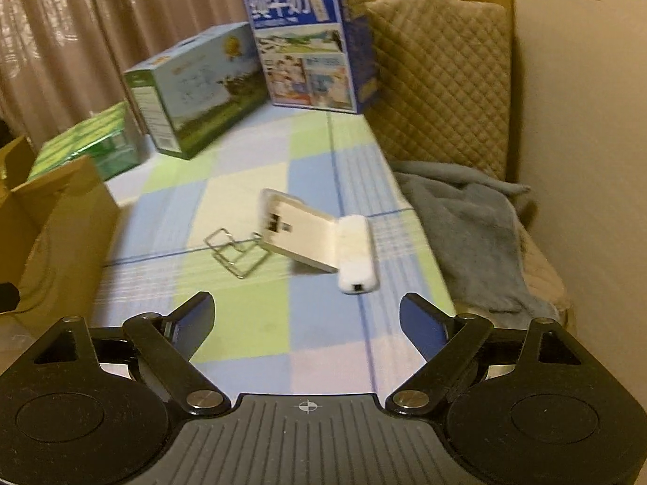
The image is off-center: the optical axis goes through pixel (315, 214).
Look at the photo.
pos of the white remote relative to cam, x right, y down, z forward, in centimetres
Answer:
(5.1, 6.6, 36.5)
